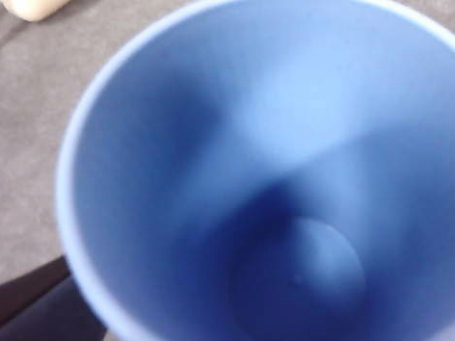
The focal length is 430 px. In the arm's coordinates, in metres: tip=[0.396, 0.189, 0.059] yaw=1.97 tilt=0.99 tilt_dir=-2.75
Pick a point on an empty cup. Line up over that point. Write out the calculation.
Empty cup: pixel (290, 172)
Going straight down, the gripper lands at: (285, 266)
Offset right in the image: about 0.001 m
Offset up in the image: about 0.020 m
Image right, in the arm's axes = (cos(yaw), sin(yaw)) = (cos(1.97), sin(1.97)) = (-0.389, 0.921)
Image up, in the arm's axes = (-sin(yaw), cos(yaw)) = (-0.921, -0.389)
Move = offset right * image right + offset up * image up = 0.001 * (-0.389, 0.921) + 0.020 * (-0.921, -0.389) = (-0.019, -0.007) m
Target = tip + move = (0.396, 0.189) + (-0.019, -0.007) = (0.377, 0.182) m
Length of the move = sqrt((-0.019)^2 + (-0.007)^2) = 0.02025 m
Lined up already (within 0.02 m)? 0.02025 >= 0.02, so no
